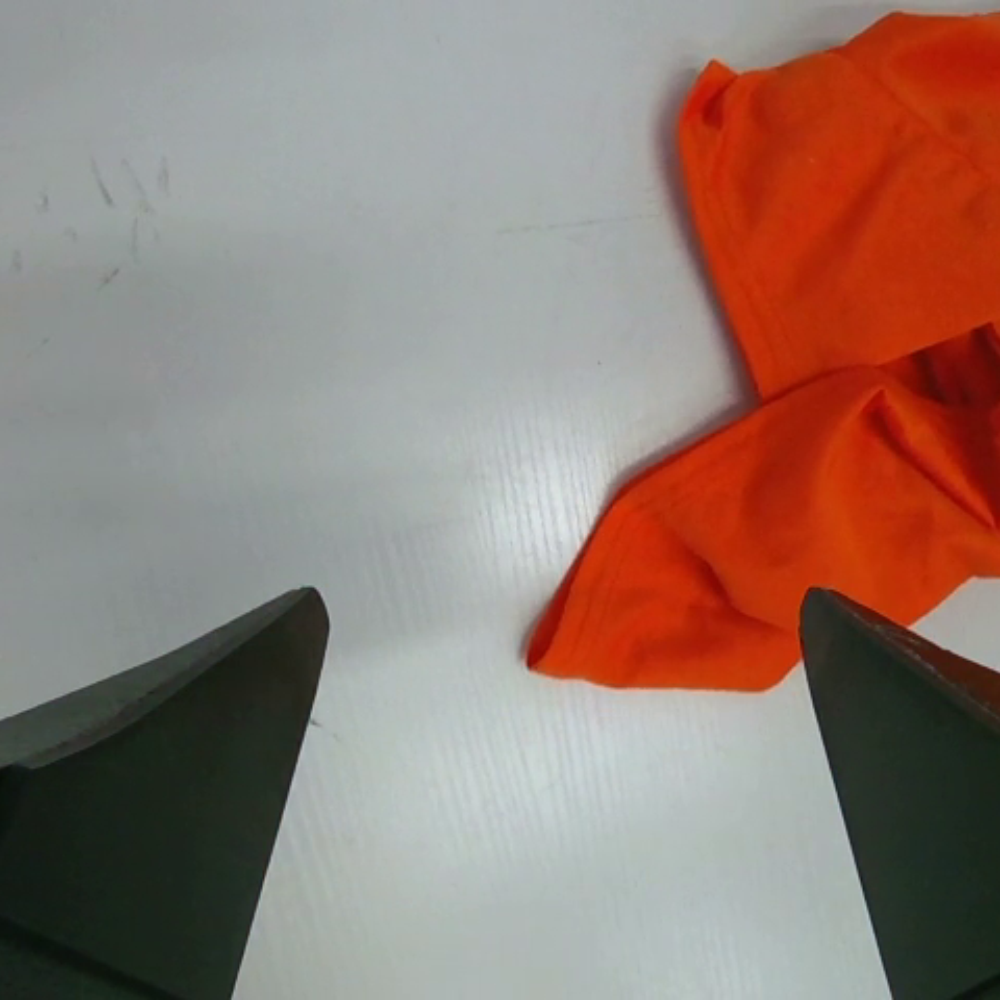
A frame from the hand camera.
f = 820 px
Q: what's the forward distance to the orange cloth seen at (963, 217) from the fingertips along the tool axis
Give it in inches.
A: 8.9
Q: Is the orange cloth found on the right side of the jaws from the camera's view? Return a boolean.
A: true
